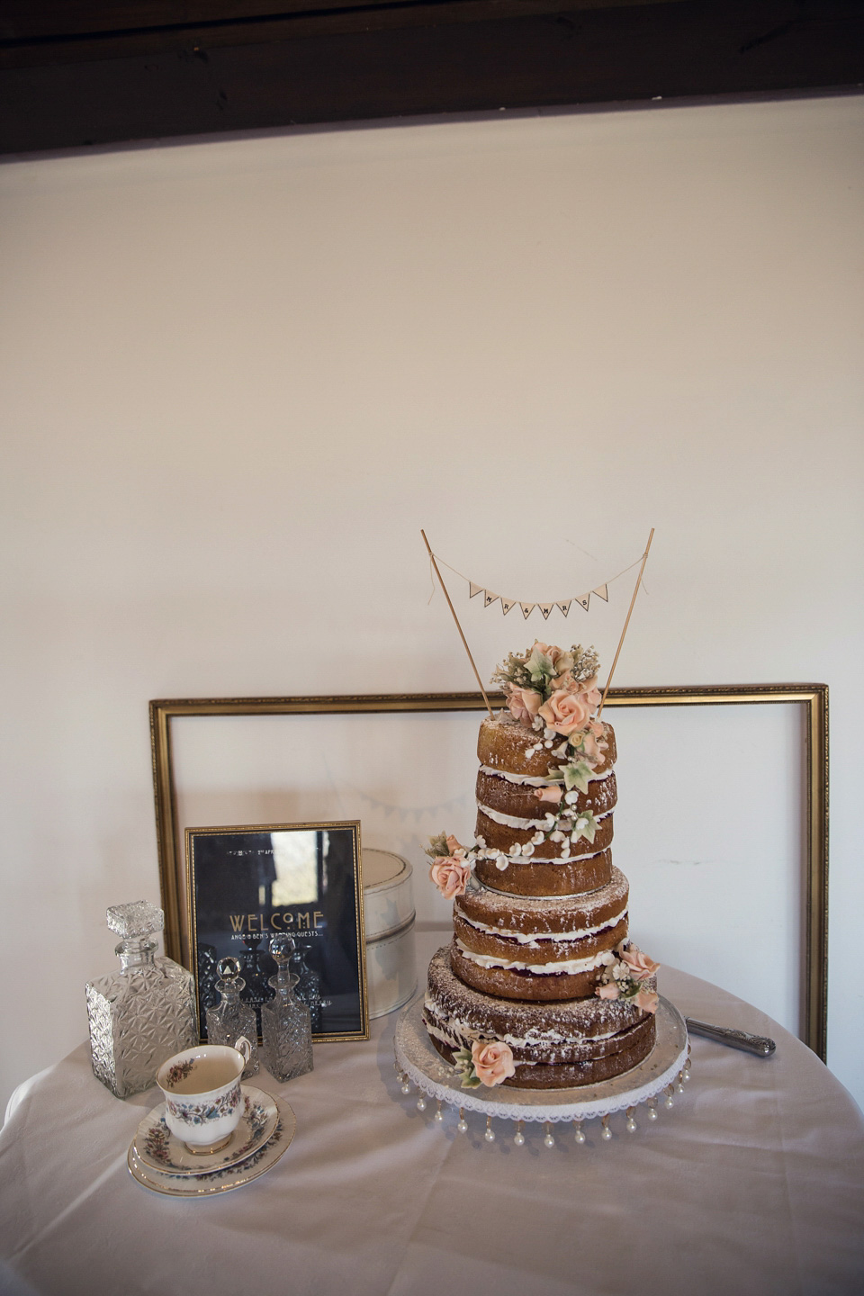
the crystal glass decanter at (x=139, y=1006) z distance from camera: 96.3 cm.
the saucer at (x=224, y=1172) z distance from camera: 83.0 cm.
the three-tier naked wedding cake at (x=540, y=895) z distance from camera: 92.2 cm.
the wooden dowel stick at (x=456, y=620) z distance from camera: 111.5 cm.
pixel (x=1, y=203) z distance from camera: 136.5 cm.
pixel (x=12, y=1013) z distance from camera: 144.4 cm.
